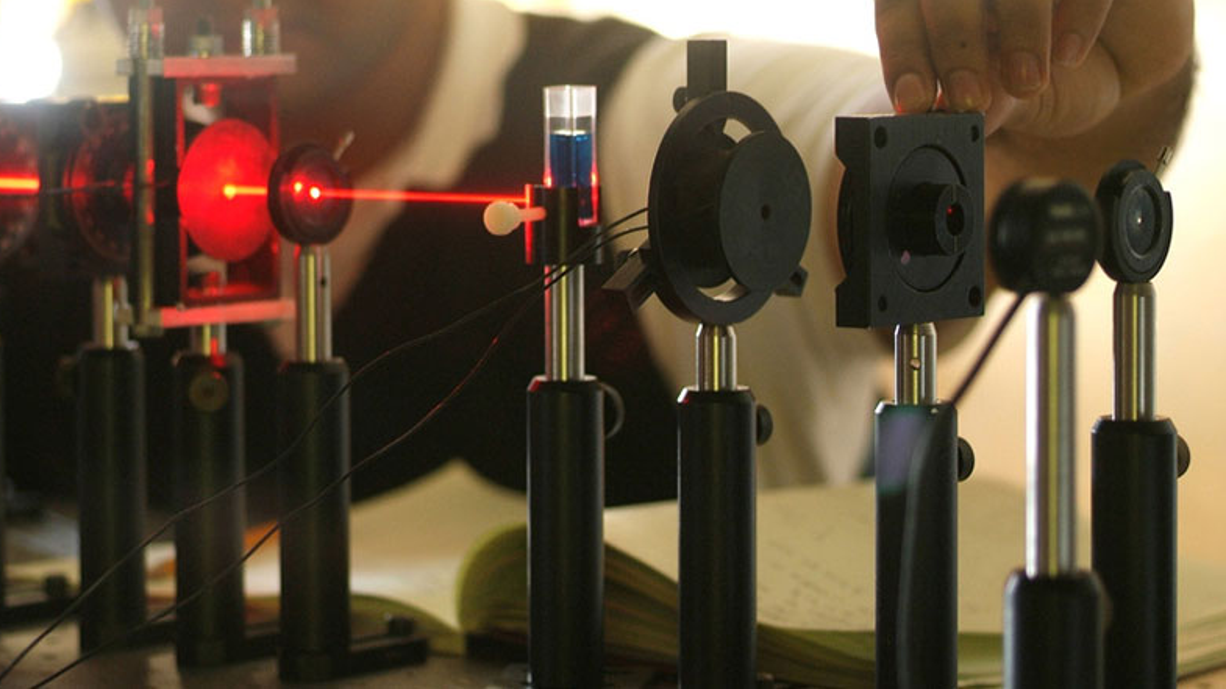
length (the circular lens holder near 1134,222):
2.6 cm
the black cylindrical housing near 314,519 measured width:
1.6 cm
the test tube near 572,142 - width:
1.2 cm
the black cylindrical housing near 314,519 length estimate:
8.1 cm
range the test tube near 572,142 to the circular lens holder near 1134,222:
13.1 cm
